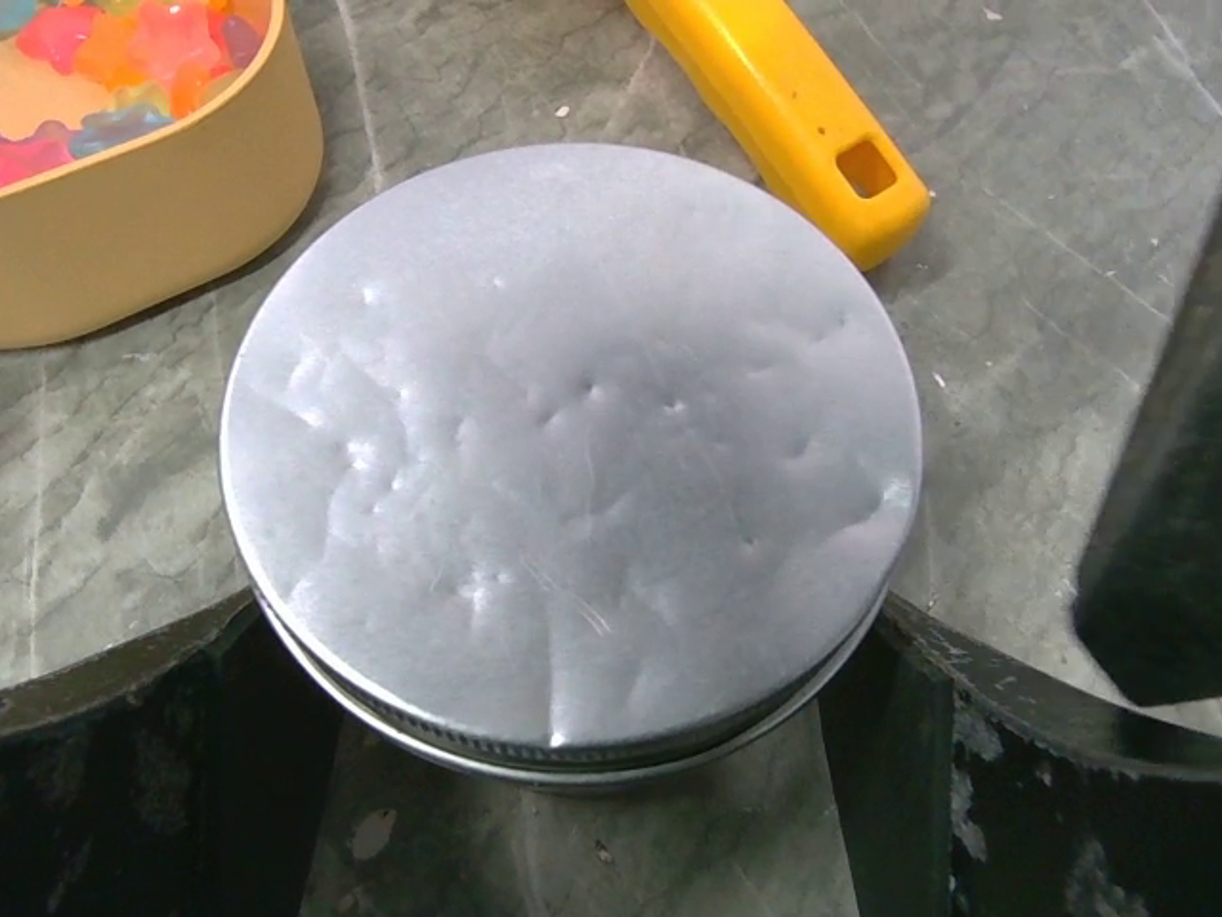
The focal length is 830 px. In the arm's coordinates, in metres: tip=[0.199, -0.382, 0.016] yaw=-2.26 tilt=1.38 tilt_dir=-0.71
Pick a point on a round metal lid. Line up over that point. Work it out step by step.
Round metal lid: at (571, 449)
Where the gripper would land: (588, 560)
Offset right in the image ≈ -0.005 m
Offset up in the image ≈ -0.009 m (measured parallel to the ground, though from here the point appears above the landing spot)
Image right, in the arm's axes = (cos(yaw), sin(yaw)) = (cos(-2.26), sin(-2.26)) = (-0.636, -0.772)
Image up, in the arm's axes = (-sin(yaw), cos(yaw)) = (0.772, -0.636)
Move = offset right × image right + offset up × image up = -0.005 × (-0.636, -0.772) + (-0.009) × (0.772, -0.636) = (-0.004, 0.010) m
Target = tip + move = (0.199, -0.382) + (-0.004, 0.010) = (0.195, -0.372) m
Length of the move = √((-0.004)² + 0.010²) = 0.011 m
Already lined up (within 0.02 m)? 0.011 < 0.02, so yes
